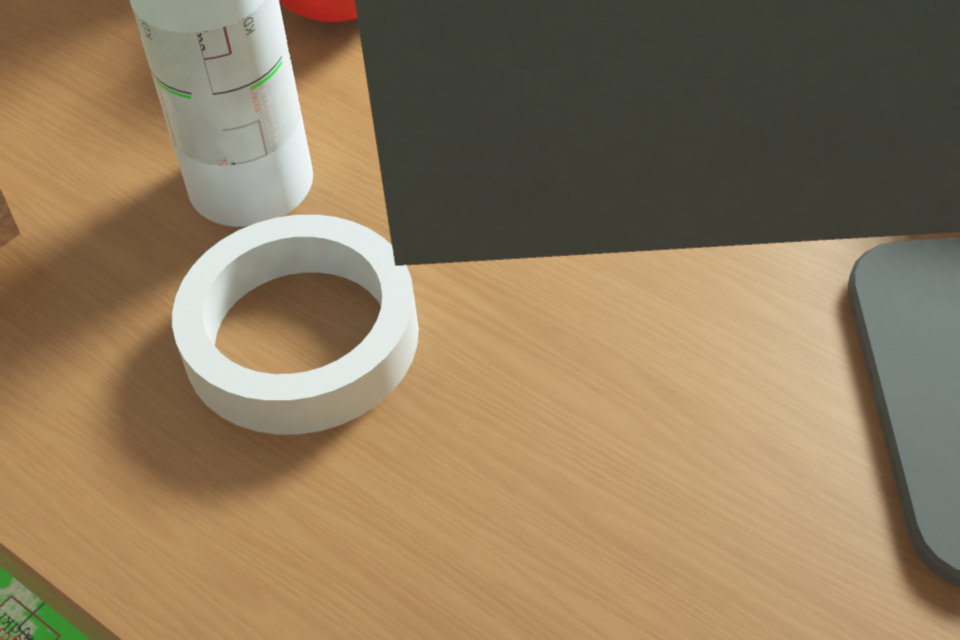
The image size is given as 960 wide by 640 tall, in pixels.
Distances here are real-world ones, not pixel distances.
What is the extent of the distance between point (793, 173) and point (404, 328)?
7.47 inches

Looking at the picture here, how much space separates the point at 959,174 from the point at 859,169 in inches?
1.34

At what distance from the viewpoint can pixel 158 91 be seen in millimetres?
628

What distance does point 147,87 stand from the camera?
2.425 ft

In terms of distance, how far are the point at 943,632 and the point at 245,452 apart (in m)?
0.28

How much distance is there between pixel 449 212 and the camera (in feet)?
1.58

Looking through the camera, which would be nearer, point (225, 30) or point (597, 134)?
point (597, 134)

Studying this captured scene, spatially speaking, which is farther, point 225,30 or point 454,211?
point 225,30

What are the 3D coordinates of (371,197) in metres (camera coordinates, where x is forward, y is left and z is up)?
(0.680, 0.051, 0.058)

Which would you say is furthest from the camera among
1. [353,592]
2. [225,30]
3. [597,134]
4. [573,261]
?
[573,261]

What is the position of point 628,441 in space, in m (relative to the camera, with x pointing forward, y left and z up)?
(0.585, -0.060, -0.049)

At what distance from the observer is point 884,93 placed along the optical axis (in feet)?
1.47

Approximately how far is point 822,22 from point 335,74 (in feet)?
1.18

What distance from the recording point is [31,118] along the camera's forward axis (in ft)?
2.39

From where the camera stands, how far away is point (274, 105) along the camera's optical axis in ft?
2.07

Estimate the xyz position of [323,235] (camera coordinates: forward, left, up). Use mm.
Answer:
(634, 69, 37)

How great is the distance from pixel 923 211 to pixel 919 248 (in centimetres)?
14.5

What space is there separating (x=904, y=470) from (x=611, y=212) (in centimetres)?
16.8

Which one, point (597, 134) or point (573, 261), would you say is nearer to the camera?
point (597, 134)

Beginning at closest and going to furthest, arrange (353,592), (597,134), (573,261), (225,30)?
(597,134), (353,592), (225,30), (573,261)

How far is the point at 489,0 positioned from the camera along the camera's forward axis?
1.364 feet

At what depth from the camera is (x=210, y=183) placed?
25.73 inches

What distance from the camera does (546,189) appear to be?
0.48m
